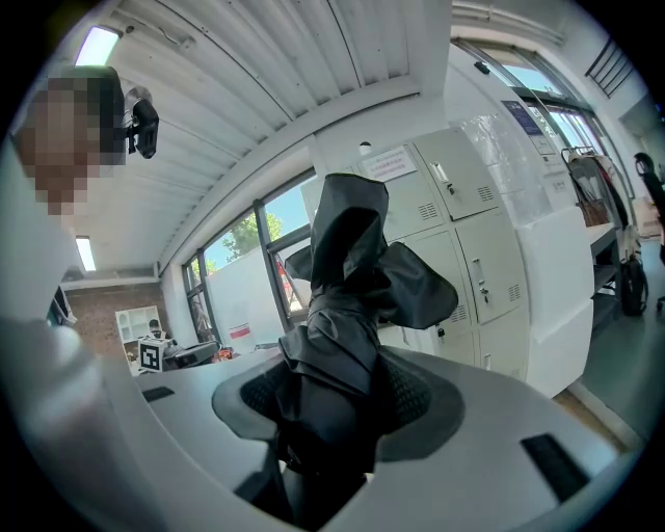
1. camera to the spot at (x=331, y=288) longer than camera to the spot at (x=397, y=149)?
no
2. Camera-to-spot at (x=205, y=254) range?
approximately 261.6 cm
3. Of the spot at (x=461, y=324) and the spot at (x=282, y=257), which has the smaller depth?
the spot at (x=461, y=324)
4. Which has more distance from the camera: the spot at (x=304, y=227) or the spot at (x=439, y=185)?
the spot at (x=304, y=227)
